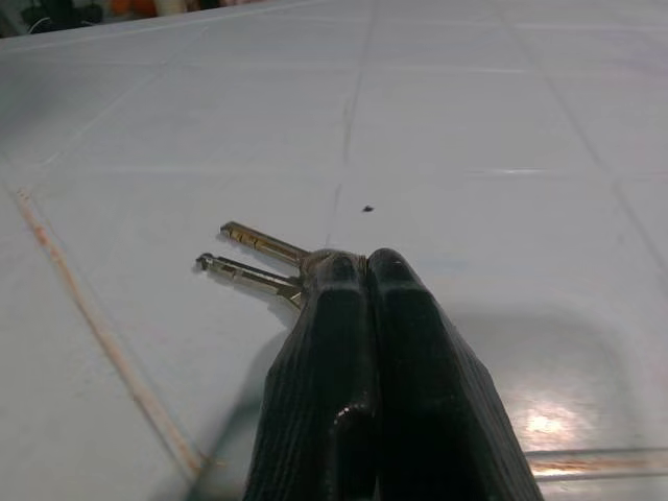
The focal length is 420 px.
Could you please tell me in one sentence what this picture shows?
A dark gripper with its two fingers close together is at a pair of metal keys above or on a pale, shiny surface.

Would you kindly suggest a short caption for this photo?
Gripper fingers at metal keys

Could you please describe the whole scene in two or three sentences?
Two dark, ridged gripper fingers reach in from the bottom of the view, with two metal keys sticking out to the left of their tips. The pale, glossy surface has faint lines, a small dark speck and a brownish line on the left. A few blurry objects, some of them orange, can be seen at the top left.

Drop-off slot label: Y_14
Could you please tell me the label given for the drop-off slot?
Y_14

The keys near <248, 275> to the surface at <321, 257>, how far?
Best guess: 0.022 m.

